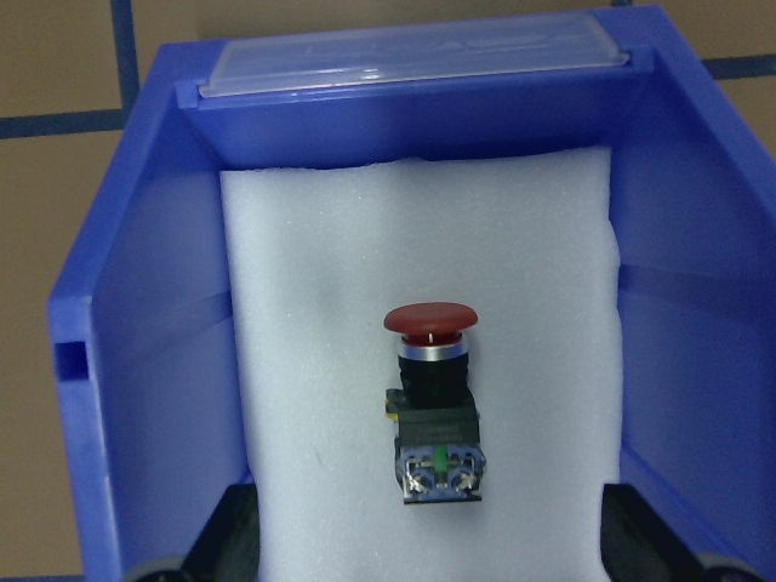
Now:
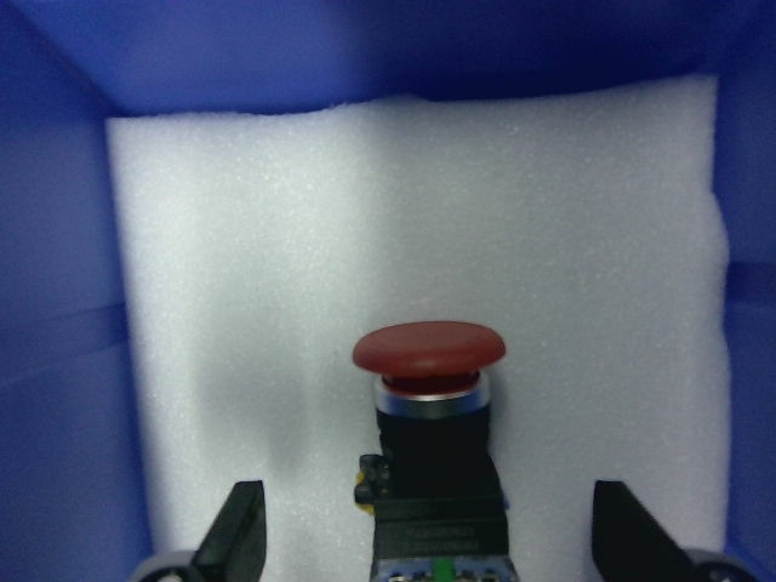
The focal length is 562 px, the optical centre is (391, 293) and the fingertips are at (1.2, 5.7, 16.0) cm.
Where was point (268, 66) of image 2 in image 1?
[329, 142]
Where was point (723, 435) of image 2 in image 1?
[618, 376]
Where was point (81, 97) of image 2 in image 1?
[207, 159]
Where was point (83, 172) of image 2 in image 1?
[207, 206]
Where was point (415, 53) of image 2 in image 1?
[421, 135]
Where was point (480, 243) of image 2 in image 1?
[462, 252]
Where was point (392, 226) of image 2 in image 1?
[406, 241]
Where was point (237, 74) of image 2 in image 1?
[309, 146]
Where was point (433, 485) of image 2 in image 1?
[434, 402]
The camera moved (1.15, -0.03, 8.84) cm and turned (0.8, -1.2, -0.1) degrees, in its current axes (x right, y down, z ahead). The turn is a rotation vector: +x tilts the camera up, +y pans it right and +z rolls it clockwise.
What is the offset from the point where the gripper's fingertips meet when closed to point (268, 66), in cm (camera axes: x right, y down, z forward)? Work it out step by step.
Match in image 1: (329, 142)
Lens distortion: small
Without the rotation = (329, 142) rotated by (-0.8, 1.2, 0.1) degrees = (341, 151)
Parallax in y = 151 − 66 = 85 px
Pixels from centre = 151 − 293 = -142 px
Depth = (focal length × move down − pixels from centre × move ahead) / parallax = (562 × (-0.03) − (-142) × 8.84) / 85 = (-16.86 − (-1255.28)) / 85 = 1238.42 / 85 = 14.6 cm
Right of the camera = (x − centre x) × depth / focal length = (268 − 391) × 14.6 / 562 = -3.2 cm
Down from the camera = (y − centre y) × depth / focal length = (66 − 293) × 14.6 / 562 = -5.9 cm
Offset = (right, down, depth) − fingertips = (-3.2, -5.9, 14.6) − (1.2, 5.7, 16.0) = (-4.4, -11.6, -1.4) cm
Between the fingers? no
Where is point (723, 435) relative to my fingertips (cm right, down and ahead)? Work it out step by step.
Match in image 1: (618, 376)
Lens distortion: small
Without the rotation = (618, 376) rotated by (-0.8, 1.2, 0.1) degrees = (632, 385)
Parallax in x = 632 − 723 = -91 px
Pixels from centre = 632 − 391 = 241 px
Depth = (focal length × move right − pixels from centre × move ahead) / parallax = (562 × 1.15 − 241 × 8.84) / (-91) = (646.3 − 2130.44) / (-91) = -1484.14 / (-91) = 16.3 cm
Right of the camera = (x − centre x) × depth / focal length = (723 − 391) × 16.3 / 562 = 9.6 cm
Down from the camera = (y − centre y) × depth / focal length = (435 − 293) × 16.3 / 562 = 4.1 cm
Offset = (right, down, depth) − fingertips = (9.6, 4.1, 16.3) − (1.2, 5.7, 16.0) = (8.4, -1.6, 0.3) cm
Between the fingers? no
